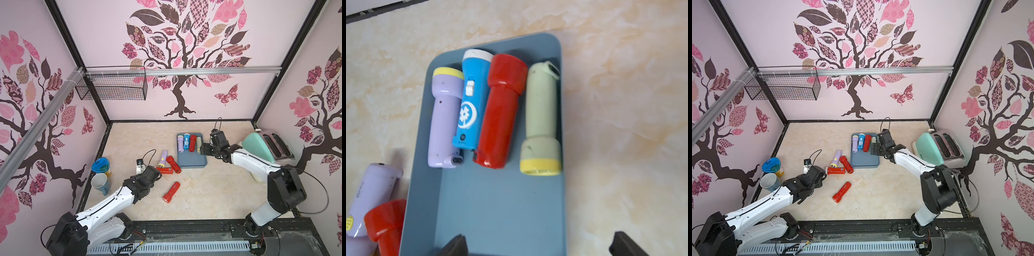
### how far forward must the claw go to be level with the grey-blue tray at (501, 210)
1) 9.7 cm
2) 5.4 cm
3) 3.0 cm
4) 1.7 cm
1) 9.7 cm

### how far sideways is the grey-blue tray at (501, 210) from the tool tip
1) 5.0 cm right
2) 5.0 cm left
2) 5.0 cm left

